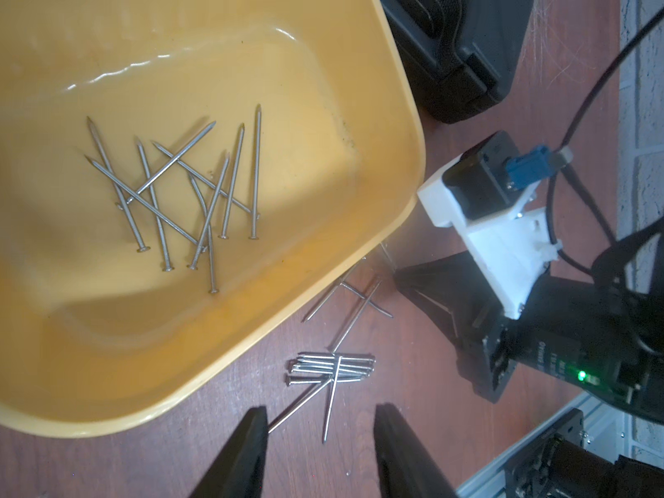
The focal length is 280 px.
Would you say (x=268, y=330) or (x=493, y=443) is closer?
(x=268, y=330)

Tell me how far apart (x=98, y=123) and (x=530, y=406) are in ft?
1.792

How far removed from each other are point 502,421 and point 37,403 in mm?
450

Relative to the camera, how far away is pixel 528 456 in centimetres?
38.1

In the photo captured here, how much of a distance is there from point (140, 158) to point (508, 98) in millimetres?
387

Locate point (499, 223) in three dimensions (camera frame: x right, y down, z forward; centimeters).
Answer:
(8.6, -1.2, 14.8)

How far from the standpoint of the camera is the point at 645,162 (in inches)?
19.61

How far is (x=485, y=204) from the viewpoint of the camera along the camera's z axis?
5.84 inches

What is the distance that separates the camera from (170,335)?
17.1 centimetres

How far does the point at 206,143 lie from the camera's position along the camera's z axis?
180mm

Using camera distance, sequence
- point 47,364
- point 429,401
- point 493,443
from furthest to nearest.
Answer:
point 493,443, point 429,401, point 47,364

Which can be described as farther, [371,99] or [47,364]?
[371,99]

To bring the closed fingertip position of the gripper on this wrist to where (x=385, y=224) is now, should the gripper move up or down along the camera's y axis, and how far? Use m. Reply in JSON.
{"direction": "up", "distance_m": 0.067}

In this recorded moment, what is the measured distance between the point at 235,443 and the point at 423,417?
0.274 m

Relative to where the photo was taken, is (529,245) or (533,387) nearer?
(529,245)

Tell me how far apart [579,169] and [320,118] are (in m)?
0.437

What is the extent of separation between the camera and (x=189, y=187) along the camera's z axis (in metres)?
0.176

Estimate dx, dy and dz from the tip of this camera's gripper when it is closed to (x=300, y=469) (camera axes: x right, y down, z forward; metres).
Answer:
(-0.023, 0.116, 0.129)

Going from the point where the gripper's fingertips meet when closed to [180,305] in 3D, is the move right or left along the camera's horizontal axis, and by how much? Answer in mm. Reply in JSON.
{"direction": "left", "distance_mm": 94}

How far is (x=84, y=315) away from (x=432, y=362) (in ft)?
0.961

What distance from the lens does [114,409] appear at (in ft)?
0.372

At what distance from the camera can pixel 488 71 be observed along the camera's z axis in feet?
0.725

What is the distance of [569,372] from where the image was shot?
15.4 cm

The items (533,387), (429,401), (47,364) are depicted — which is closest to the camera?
(47,364)

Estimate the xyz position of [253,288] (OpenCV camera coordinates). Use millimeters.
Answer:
(-52, 25, 182)

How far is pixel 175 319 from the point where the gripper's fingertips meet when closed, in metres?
0.125

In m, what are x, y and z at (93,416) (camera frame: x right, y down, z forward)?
(-0.097, 0.064, 0.108)
